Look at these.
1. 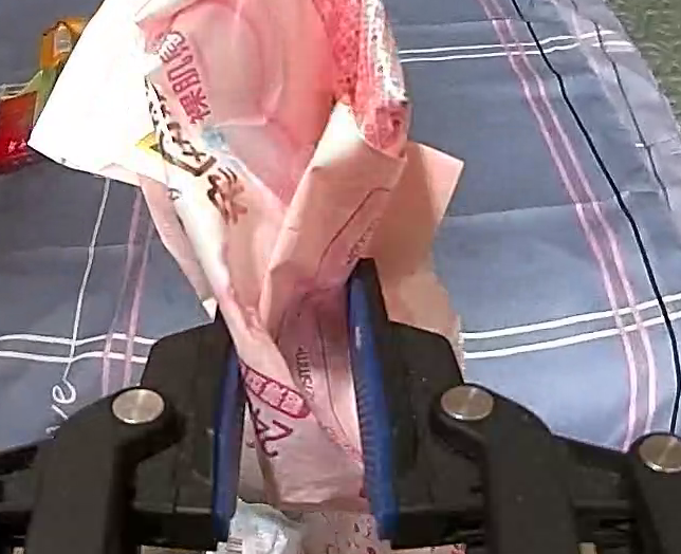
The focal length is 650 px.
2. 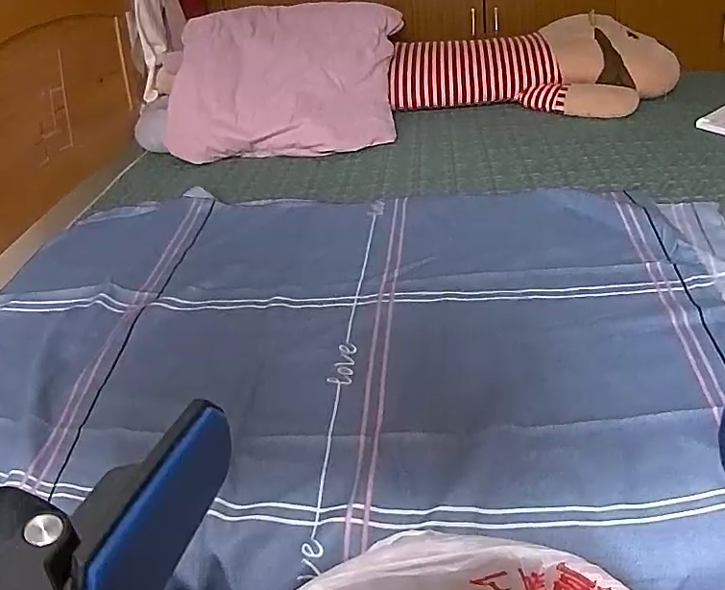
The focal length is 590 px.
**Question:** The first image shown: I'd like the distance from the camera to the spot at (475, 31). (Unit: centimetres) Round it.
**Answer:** In camera coordinates, the spot at (475, 31) has a depth of 61 cm.

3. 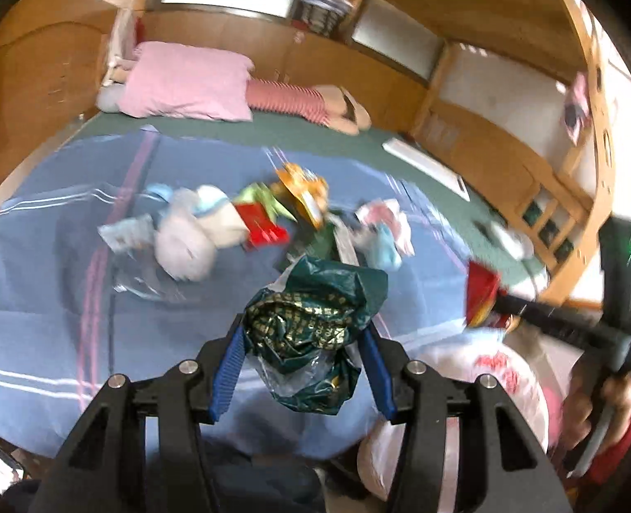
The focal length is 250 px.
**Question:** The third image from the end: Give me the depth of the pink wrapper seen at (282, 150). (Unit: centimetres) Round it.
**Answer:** The pink wrapper seen at (282, 150) appears at a camera distance of 11 cm.

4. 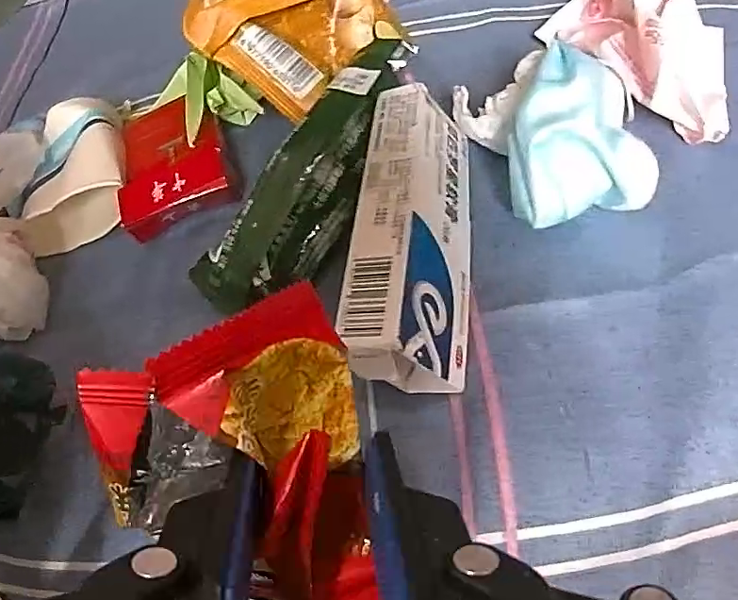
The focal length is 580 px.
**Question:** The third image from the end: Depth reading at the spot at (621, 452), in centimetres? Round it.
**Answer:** The distance between the camera and the spot at (621, 452) comes out to 47 cm.

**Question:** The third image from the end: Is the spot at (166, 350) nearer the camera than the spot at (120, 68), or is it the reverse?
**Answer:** Between the spot at (166, 350) and the spot at (120, 68), the lens is nearest to the spot at (166, 350).

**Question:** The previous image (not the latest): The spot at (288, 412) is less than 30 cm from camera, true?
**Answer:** Yes.

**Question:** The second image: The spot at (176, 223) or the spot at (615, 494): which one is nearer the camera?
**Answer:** Comparing the spot at (176, 223) with the spot at (615, 494), the nearer to the camera is the spot at (615, 494).

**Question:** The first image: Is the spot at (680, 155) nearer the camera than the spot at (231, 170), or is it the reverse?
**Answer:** Of the spot at (231, 170) and the spot at (680, 155), the one nearer the lens is the spot at (231, 170).

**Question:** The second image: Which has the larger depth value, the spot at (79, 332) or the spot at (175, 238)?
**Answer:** Of the spot at (79, 332) and the spot at (175, 238), the one farther from the camera is the spot at (175, 238).

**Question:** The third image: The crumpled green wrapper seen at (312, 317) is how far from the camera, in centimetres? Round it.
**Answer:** From where the picture was taken, the crumpled green wrapper seen at (312, 317) is about 10 cm away.

